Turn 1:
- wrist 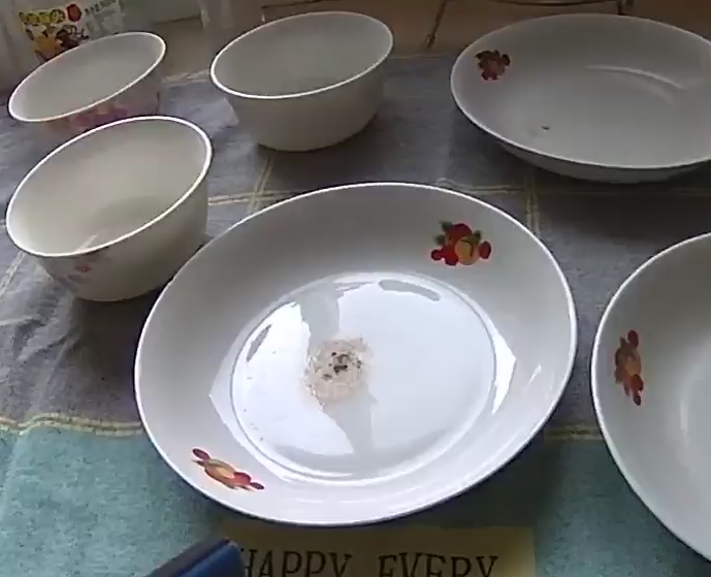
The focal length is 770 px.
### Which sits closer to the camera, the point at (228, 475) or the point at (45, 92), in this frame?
The point at (228, 475).

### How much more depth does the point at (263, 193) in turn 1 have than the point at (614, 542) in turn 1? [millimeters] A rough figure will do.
Roughly 180 mm.

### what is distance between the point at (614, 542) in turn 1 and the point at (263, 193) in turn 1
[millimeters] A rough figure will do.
Roughly 272 mm.

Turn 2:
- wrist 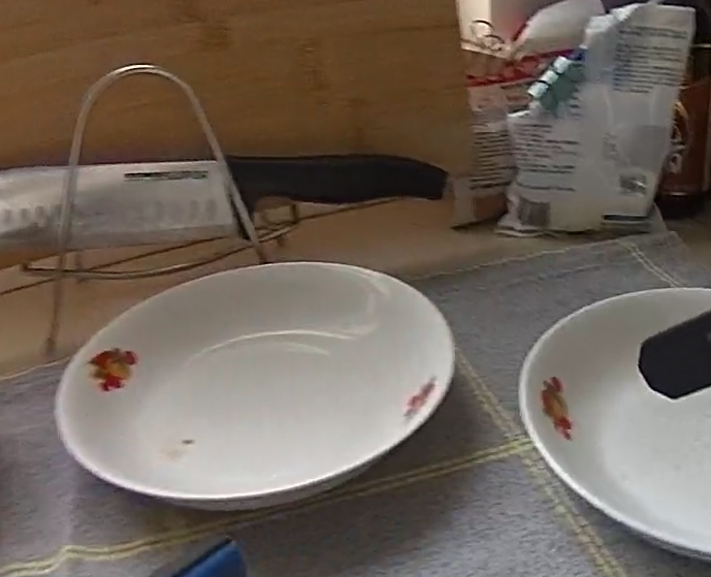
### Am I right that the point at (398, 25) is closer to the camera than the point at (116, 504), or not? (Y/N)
N.

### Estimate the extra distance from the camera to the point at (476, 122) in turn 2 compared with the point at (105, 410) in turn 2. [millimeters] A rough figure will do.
Roughly 163 mm.

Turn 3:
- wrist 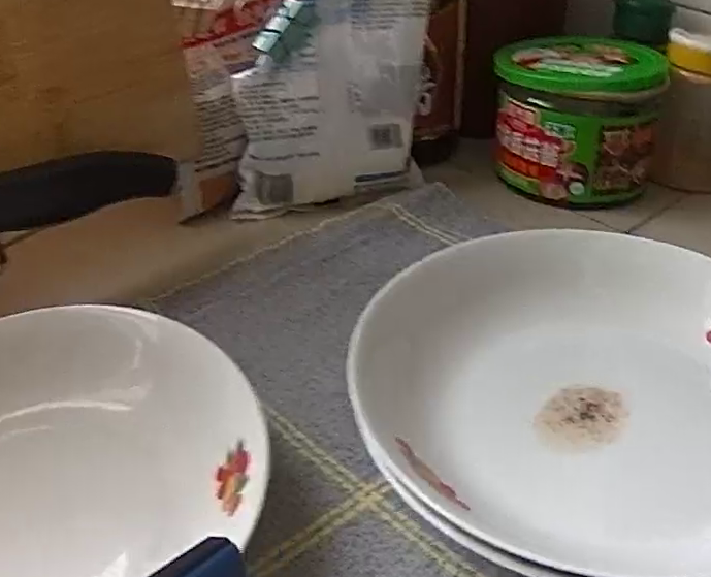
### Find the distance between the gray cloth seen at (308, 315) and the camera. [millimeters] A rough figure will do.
Roughly 345 mm.

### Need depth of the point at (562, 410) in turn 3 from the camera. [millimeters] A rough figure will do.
Roughly 265 mm.

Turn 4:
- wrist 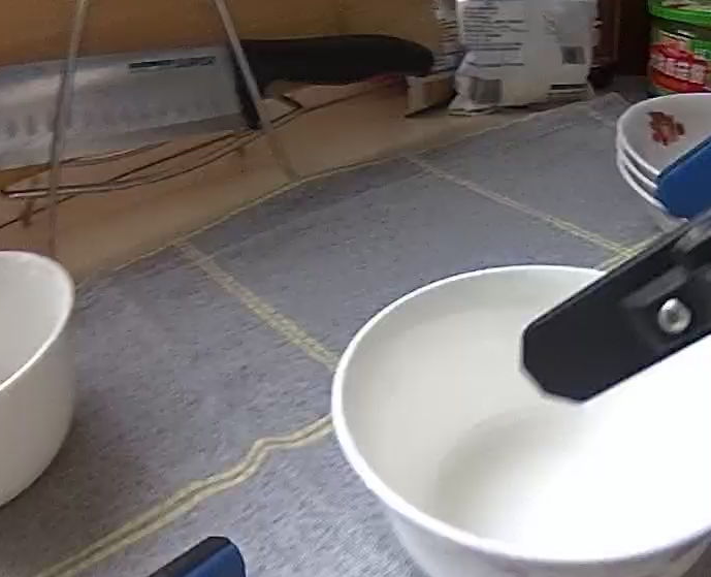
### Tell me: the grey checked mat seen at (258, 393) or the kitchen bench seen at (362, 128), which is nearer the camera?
The grey checked mat.

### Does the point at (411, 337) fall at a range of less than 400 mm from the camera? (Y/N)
Y.

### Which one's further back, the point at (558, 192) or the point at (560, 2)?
The point at (560, 2).

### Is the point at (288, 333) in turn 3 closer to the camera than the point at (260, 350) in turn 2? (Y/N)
Y.

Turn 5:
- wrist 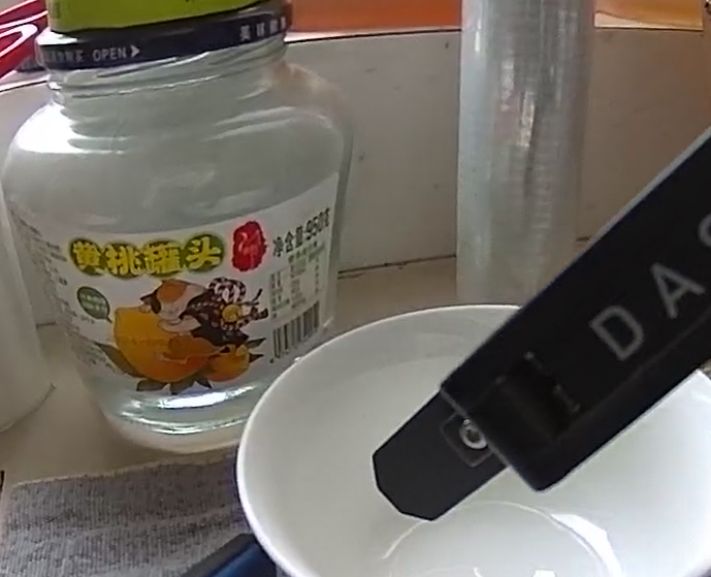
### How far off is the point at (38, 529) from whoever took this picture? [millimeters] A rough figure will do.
Roughly 213 mm.

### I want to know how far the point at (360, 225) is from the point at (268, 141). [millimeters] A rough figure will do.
Roughly 131 mm.

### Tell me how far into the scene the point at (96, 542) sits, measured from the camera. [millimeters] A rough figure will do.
Roughly 207 mm.

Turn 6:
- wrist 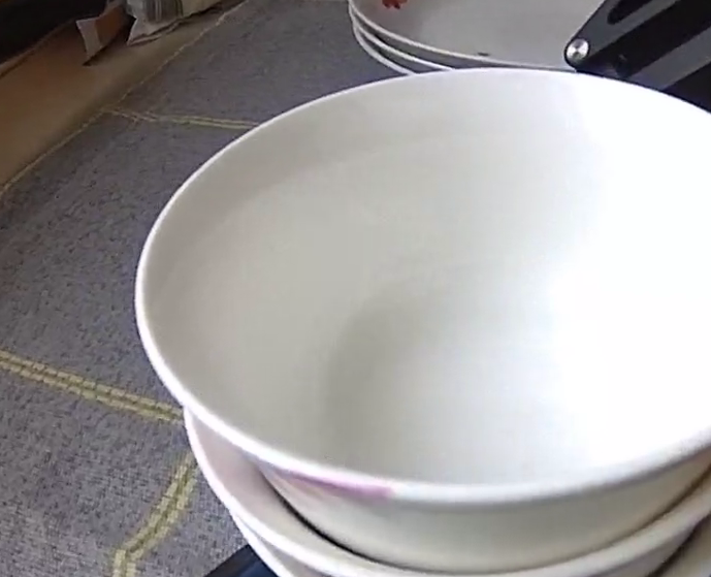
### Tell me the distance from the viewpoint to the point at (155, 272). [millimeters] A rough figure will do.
Roughly 118 mm.

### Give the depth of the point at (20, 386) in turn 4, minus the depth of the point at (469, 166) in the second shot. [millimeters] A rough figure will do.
-264 mm.

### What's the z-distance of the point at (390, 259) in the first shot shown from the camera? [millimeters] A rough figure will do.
Roughly 365 mm.

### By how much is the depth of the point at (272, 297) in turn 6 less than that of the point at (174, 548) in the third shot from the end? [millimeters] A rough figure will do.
73 mm.

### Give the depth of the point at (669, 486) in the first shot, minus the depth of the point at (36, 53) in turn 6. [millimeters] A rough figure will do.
-207 mm.

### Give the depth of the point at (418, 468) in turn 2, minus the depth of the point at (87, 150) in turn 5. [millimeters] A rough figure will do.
105 mm.

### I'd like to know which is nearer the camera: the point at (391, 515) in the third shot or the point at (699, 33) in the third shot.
The point at (391, 515) in the third shot.

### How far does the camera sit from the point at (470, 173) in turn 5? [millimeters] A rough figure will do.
Roughly 273 mm.

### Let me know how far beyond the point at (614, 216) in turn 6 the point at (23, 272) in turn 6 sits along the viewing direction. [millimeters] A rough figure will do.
Roughly 133 mm.

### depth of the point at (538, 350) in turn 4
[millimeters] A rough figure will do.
Roughly 141 mm.

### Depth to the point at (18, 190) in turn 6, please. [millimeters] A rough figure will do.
Roughly 326 mm.

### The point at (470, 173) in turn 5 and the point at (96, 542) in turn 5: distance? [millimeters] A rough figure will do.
Roughly 176 mm.

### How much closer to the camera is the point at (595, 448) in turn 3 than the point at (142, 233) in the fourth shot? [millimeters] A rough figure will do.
144 mm.

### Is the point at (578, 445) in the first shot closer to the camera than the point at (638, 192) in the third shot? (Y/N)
Y.

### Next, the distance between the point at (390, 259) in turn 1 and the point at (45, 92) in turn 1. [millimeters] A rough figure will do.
Roughly 296 mm.

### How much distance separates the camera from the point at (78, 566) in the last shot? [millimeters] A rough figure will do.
Roughly 182 mm.

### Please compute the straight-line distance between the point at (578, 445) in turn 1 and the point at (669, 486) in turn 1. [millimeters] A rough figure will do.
Roughly 44 mm.

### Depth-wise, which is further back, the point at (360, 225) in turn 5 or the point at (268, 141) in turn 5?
The point at (360, 225) in turn 5.

